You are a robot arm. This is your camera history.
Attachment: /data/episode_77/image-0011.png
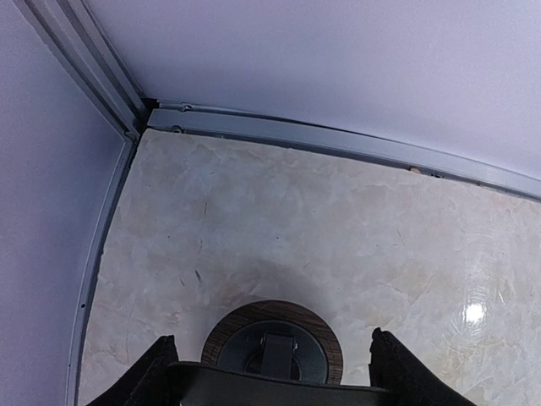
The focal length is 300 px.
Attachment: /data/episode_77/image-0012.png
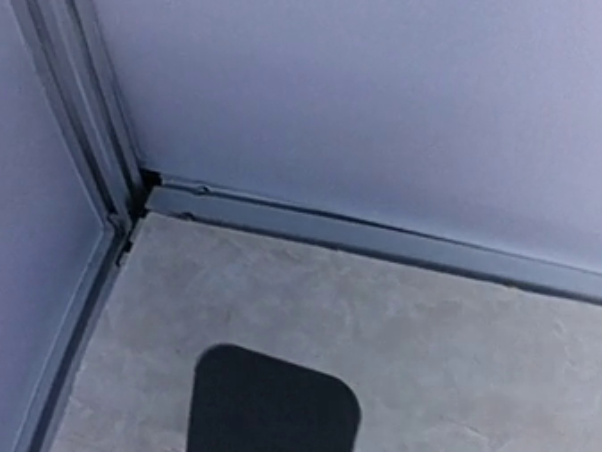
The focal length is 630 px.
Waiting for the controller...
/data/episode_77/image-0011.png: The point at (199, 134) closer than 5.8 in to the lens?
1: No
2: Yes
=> 1
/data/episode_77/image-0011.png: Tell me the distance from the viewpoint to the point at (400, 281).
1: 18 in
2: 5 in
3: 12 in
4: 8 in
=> 4
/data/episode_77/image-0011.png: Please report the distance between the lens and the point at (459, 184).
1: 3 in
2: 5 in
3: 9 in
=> 3
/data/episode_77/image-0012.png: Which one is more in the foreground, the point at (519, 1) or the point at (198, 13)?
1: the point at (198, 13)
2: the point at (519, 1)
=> 2
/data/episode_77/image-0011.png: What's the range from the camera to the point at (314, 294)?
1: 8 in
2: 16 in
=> 1
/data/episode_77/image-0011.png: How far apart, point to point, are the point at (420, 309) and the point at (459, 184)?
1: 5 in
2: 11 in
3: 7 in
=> 1
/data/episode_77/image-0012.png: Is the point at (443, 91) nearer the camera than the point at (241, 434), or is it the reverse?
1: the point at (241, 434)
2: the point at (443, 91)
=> 1
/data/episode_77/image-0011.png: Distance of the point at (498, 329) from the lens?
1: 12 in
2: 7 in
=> 2
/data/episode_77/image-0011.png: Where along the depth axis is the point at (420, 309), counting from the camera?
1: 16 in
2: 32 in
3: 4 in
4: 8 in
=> 4
